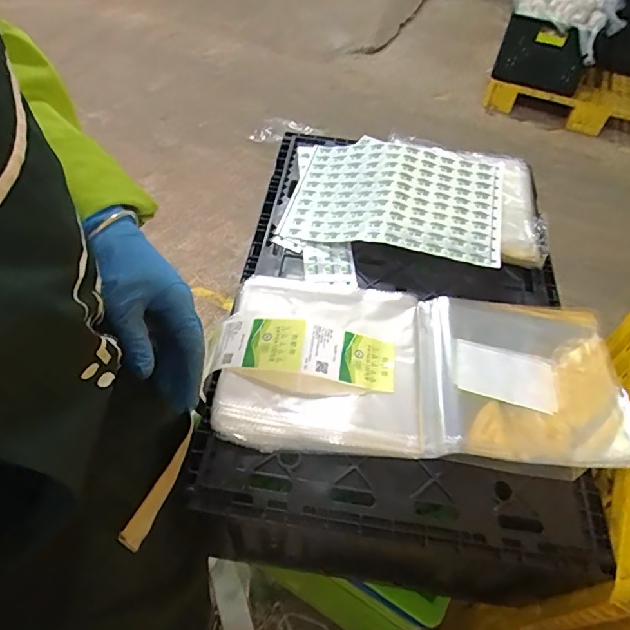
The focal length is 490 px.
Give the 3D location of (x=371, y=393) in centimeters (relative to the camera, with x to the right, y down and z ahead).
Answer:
(5.8, 8.0, 50.3)

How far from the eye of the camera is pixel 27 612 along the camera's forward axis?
30.2 centimetres

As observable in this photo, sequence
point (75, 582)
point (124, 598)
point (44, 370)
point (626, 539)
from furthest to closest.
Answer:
point (626, 539), point (124, 598), point (75, 582), point (44, 370)

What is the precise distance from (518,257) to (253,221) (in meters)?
1.27

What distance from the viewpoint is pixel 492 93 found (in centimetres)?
222.7

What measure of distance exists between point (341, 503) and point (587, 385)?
0.29 metres

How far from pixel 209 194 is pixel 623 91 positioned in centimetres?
170.9

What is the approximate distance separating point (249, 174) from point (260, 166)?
0.06 metres

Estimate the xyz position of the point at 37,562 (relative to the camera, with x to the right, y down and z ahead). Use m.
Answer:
(-0.173, 0.154, 0.307)

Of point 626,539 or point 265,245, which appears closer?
point 626,539

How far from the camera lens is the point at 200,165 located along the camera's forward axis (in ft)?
6.57

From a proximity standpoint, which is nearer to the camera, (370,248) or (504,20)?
(370,248)

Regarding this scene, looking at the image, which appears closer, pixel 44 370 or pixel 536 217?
pixel 44 370

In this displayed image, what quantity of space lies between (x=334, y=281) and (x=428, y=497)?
271 millimetres

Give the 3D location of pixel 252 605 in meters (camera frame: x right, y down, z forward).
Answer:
(-0.146, 0.676, 1.146)

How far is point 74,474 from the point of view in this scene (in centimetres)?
25.2

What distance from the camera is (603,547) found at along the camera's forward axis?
441 mm

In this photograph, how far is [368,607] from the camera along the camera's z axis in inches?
27.43

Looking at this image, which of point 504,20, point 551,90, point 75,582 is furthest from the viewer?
point 504,20

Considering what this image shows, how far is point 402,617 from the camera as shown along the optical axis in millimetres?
616

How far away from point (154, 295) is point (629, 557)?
45.3 centimetres

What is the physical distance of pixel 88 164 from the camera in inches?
15.41

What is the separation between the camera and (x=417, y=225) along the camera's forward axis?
0.63 meters
